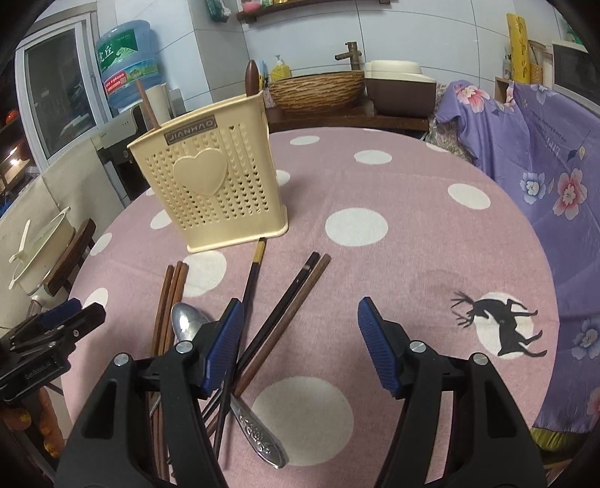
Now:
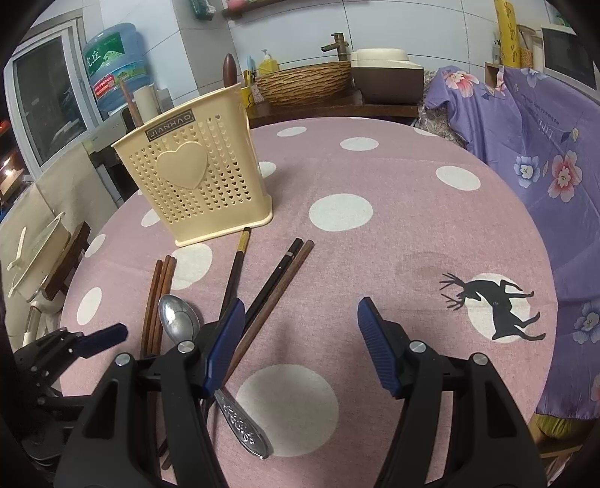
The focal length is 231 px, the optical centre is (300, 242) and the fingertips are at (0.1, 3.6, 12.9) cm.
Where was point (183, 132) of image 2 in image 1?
[204, 138]
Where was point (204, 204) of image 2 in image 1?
[221, 212]
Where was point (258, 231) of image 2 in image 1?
[274, 241]
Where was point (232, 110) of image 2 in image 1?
[255, 119]
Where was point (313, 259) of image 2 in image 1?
[330, 273]
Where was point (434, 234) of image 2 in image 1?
[446, 252]
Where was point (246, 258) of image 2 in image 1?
[262, 269]
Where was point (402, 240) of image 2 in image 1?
[416, 257]
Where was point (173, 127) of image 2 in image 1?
[194, 132]
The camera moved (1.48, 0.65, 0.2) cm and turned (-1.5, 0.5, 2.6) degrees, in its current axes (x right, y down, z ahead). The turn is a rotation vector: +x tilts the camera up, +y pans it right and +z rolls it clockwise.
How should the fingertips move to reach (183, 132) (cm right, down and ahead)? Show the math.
Match in image 1: (204, 138)
Lens distortion: too large to triangulate
Depth ≈ 17.2 cm
Right of the camera ≈ -10.6 cm
Down from the camera ≈ -10.0 cm
From the fingertips = (right, down, depth) - fingertips = (-10.6, -10.0, 17.2) - (0.1, 3.6, 12.9) = (-10.7, -13.6, 4.3) cm
Is that point where the fingertips would close? no
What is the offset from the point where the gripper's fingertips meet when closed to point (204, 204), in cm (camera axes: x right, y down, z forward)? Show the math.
Match in image 1: (221, 212)
Lens distortion: too large to triangulate
Depth ≈ 23.2 cm
Right of the camera ≈ -10.3 cm
Down from the camera ≈ -4.1 cm
From the fingertips = (right, down, depth) - fingertips = (-10.3, -4.1, 23.2) - (0.1, 3.6, 12.9) = (-10.4, -7.7, 10.3) cm
Is that point where the fingertips would close? no
